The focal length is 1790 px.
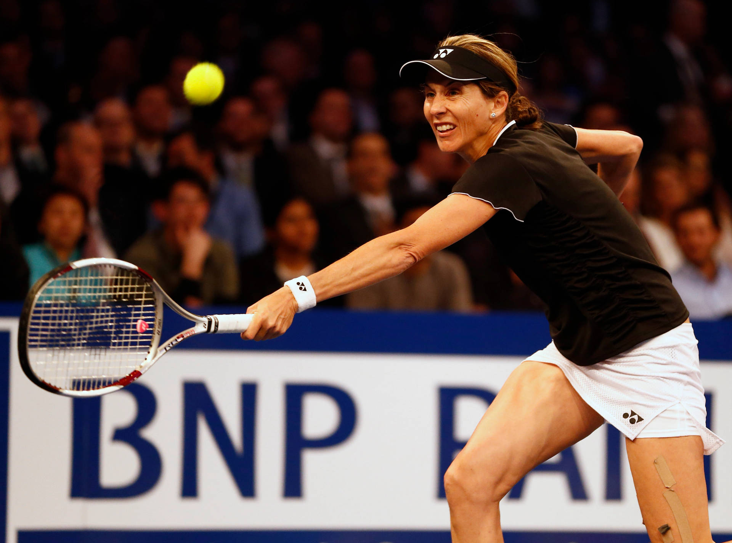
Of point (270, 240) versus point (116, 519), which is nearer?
point (116, 519)

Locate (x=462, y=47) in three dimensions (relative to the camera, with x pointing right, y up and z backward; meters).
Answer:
(0.30, 0.70, -5.62)

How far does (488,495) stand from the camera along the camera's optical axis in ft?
18.4

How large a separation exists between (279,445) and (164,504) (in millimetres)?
583

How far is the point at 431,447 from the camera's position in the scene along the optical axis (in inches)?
322

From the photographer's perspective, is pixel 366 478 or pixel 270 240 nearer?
pixel 366 478

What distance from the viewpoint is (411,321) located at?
830 centimetres

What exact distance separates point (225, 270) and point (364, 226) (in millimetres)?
1361

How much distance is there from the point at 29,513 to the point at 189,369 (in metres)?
0.96

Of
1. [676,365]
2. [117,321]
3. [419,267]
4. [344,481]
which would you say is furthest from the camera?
[419,267]

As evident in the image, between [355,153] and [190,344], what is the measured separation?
4.32m

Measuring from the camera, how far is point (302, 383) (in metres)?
8.16

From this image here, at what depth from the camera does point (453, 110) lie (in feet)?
18.2

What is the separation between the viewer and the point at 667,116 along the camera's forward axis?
15461mm

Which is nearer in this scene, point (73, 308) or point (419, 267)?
point (73, 308)

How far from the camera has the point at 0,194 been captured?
9992mm

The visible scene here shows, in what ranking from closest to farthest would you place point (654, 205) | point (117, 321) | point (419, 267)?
point (117, 321) < point (419, 267) < point (654, 205)

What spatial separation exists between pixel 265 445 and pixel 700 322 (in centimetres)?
214

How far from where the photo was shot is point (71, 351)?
20.4ft

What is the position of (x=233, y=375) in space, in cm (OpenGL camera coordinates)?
(-60, -47, -809)

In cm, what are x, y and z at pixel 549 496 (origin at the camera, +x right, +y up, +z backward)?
(84, -103, -820)

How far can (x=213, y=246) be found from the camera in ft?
33.5

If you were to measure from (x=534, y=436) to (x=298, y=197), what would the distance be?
18.9 ft
